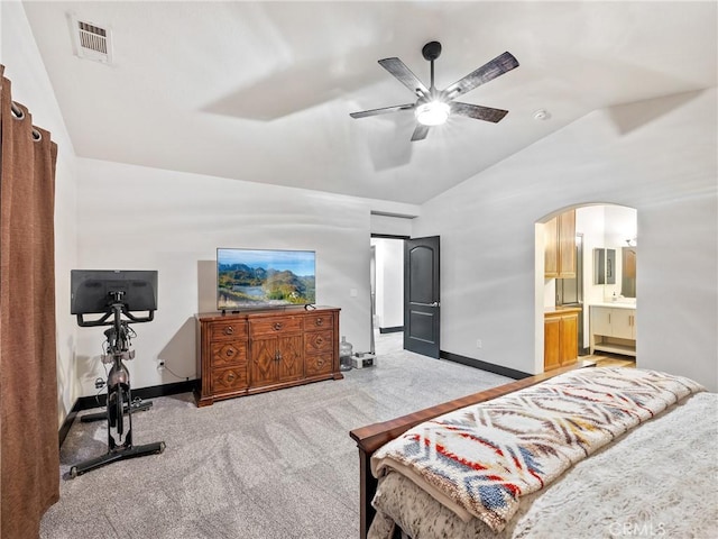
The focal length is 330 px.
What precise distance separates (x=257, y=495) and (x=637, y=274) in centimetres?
404

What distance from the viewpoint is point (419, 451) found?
1.19 m

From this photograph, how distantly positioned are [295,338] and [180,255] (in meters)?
1.71

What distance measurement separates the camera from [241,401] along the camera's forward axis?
3623 mm

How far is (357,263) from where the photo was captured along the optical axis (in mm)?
5285

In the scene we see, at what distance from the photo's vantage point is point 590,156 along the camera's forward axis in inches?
146

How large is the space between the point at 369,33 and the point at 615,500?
2.84 metres

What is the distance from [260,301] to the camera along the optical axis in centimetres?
420

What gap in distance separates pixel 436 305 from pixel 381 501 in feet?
14.6

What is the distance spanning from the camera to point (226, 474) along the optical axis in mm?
2338

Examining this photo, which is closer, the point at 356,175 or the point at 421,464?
the point at 421,464

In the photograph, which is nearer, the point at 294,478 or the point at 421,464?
the point at 421,464

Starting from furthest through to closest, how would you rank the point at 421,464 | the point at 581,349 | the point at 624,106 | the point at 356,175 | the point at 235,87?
the point at 581,349 → the point at 356,175 → the point at 624,106 → the point at 235,87 → the point at 421,464

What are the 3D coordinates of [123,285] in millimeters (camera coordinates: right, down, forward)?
(-1902, 132, 2668)

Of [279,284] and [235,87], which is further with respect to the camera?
[279,284]

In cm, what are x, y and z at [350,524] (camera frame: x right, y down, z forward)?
(-5, 145, 188)

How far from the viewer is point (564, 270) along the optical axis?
16.0 ft

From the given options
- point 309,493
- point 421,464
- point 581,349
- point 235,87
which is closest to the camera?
point 421,464

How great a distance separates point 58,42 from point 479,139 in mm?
3912

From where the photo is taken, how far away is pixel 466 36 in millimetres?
2457

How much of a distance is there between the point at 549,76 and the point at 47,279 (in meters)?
4.14

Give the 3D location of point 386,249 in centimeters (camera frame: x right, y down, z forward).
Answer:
(67, -48, 805)

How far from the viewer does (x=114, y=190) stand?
11.9ft
